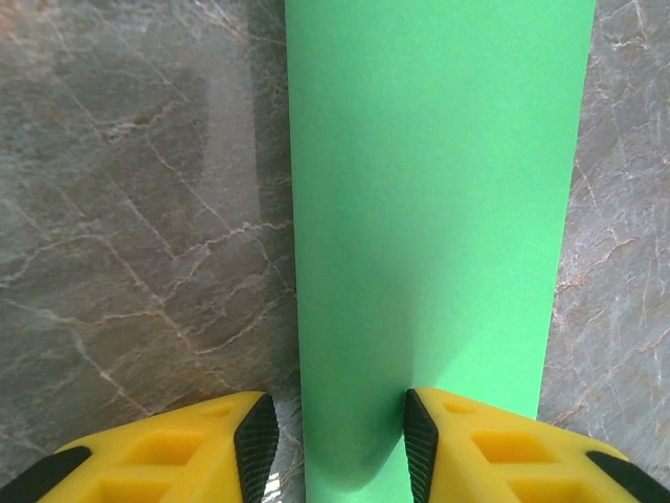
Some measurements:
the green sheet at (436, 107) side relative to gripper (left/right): right
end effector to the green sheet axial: 0.020 meters
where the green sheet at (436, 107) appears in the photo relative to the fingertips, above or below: above
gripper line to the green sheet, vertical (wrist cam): up by 0.062 meters
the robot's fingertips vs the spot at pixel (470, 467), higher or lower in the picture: higher
